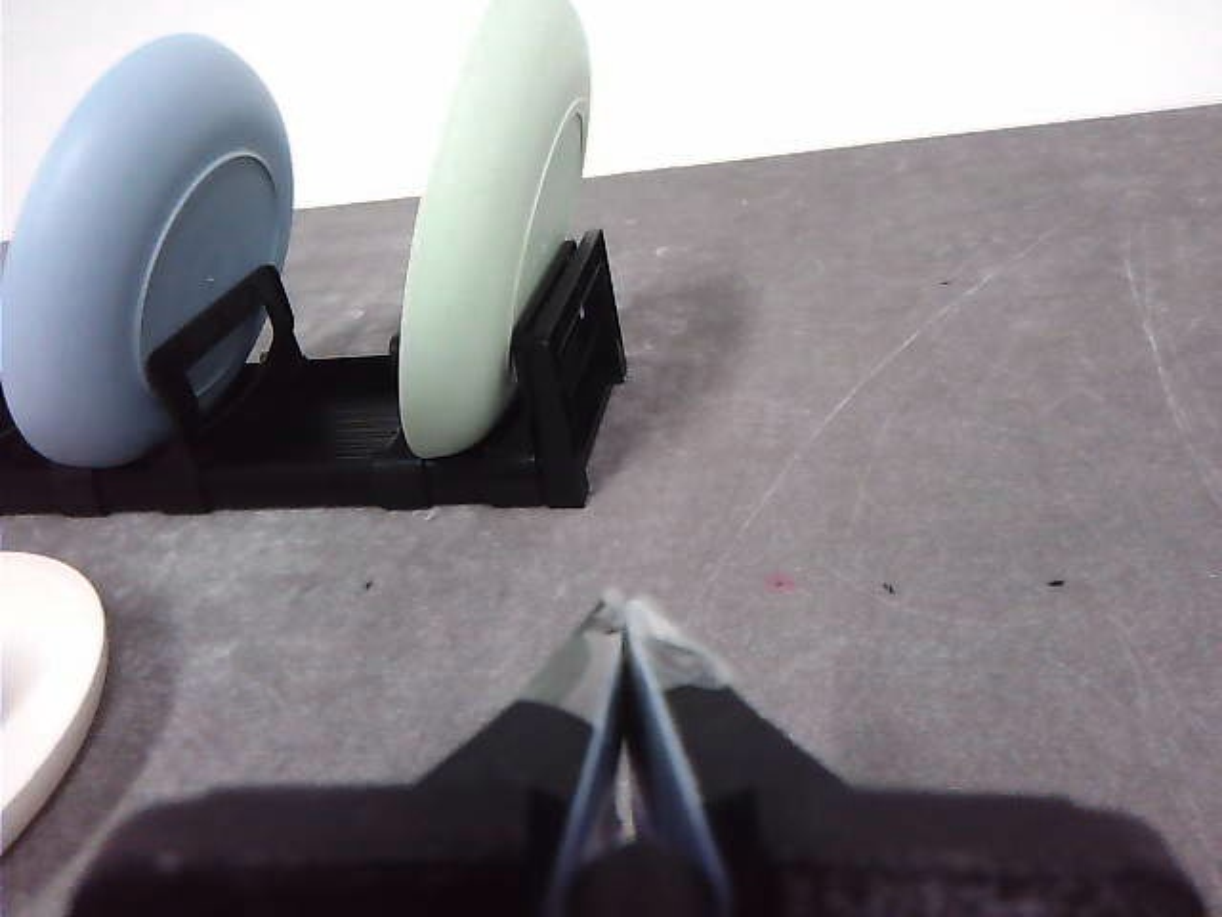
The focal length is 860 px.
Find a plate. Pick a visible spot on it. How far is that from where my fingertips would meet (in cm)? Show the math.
Where the fingertips would meet: pixel (625, 622), depth ≈ 13.4 cm
Plate: pixel (159, 199), depth ≈ 33.0 cm
Forward = object depth − fingertip depth = 33.0 − 13.4 = 19.6 cm
Right of the fingertips ≈ -17.8 cm
Down from the fingertips ≈ -12.4 cm
Distance = √(forward² + right² + down²) = √(19.6² + (-17.8)² + (-12.4)²) = 29.2 cm
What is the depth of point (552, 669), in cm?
10.4
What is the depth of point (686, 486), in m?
0.363
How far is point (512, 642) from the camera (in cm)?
30.2
